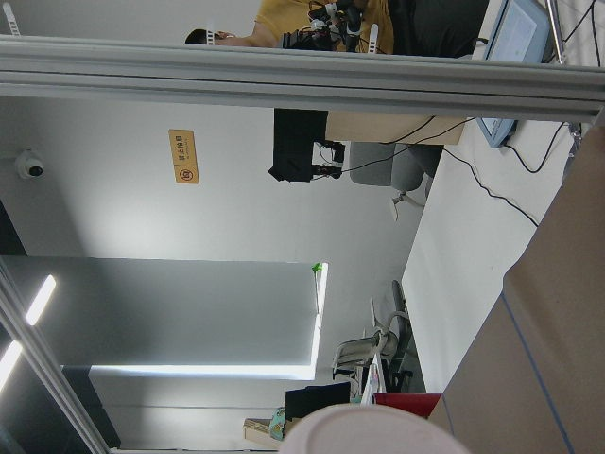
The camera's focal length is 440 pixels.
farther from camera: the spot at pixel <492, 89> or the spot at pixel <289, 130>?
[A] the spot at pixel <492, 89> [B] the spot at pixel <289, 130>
B
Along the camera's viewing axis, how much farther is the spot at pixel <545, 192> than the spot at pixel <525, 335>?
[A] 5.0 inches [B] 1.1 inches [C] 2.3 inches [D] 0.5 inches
A
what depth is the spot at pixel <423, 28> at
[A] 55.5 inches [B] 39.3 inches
A
